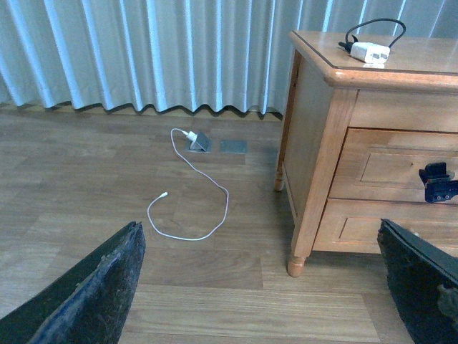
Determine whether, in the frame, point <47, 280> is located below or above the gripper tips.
below
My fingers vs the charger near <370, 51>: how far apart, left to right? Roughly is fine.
right 21 centimeters
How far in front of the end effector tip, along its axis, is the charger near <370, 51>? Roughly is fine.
about 39 centimeters
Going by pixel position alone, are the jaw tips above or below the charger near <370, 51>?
below
